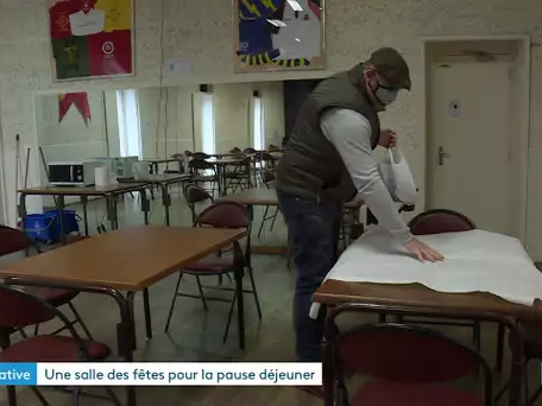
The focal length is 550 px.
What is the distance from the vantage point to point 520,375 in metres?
1.47

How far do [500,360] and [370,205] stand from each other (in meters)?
1.38

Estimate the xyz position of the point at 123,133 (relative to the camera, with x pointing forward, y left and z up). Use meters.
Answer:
(6.41, 1.72, 0.81)

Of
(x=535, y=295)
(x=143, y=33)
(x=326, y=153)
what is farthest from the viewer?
(x=143, y=33)

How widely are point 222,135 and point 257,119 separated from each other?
45 cm

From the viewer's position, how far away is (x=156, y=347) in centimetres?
334

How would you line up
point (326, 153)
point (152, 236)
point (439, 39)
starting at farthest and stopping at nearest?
point (439, 39)
point (152, 236)
point (326, 153)

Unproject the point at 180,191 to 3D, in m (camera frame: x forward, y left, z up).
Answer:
(5.85, 0.97, 0.12)

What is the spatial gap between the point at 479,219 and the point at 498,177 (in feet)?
1.46

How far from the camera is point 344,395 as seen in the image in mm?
1581

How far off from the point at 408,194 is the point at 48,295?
6.31 ft

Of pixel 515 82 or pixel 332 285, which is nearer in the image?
pixel 332 285

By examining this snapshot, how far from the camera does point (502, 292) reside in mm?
1564

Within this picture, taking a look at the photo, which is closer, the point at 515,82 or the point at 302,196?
the point at 302,196

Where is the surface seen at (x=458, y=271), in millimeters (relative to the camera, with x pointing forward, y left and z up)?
(1791, -621, -227)

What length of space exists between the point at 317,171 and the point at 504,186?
3534mm

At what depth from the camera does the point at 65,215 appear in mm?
6456

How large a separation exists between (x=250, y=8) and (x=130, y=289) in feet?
14.0

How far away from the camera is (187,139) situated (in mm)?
6144

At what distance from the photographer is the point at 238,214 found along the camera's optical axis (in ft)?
11.9

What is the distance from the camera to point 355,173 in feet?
6.94

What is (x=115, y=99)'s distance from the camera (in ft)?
20.9
